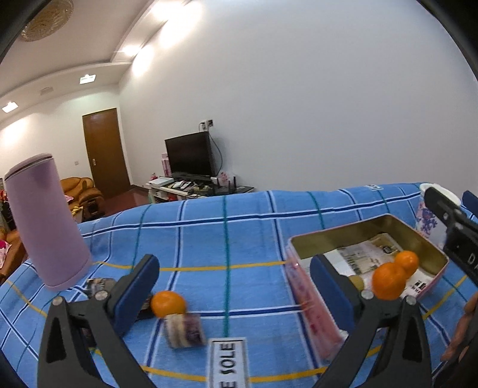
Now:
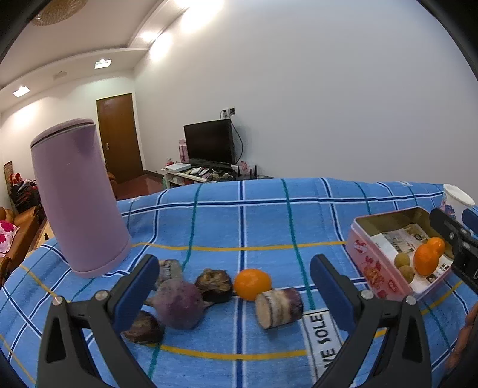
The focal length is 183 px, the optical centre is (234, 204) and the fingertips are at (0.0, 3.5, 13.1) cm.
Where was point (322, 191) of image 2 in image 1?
[265, 206]
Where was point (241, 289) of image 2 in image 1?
[156, 309]
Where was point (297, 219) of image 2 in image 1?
[235, 239]
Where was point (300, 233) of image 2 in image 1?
[236, 253]
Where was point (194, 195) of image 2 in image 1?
[140, 217]
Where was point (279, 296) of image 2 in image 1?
[177, 321]
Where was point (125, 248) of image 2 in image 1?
[85, 266]
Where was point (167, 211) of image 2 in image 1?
[118, 232]
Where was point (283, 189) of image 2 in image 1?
[222, 207]
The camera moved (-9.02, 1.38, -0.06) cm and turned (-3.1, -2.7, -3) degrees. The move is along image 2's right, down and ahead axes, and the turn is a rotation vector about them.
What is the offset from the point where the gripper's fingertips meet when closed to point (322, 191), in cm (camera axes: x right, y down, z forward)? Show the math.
Match in image 1: (265, 206)
Lens distortion: too large to triangulate
Depth by eye ~ 29.7 cm
Right of the camera ~ 15.7 cm
Down from the camera ~ -2.3 cm
Offset = (right, down, depth) - fingertips = (15.7, -2.3, 29.7) - (0.0, 3.5, 13.1) = (15.7, -5.8, 16.6) cm
If I closed now, would that point be between the fingertips? no
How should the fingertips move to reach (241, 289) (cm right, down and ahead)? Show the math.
Match in image 1: (156, 309)
Lens distortion: too large to triangulate
Depth by eye ~ 17.2 cm
Right of the camera ~ 0.7 cm
Down from the camera ~ 8.7 cm
Offset = (right, down, depth) - fingertips = (0.7, 8.7, 17.2) - (0.0, 3.5, 13.1) = (0.7, 5.2, 4.1) cm
If I closed now, would that point be between the fingertips? no
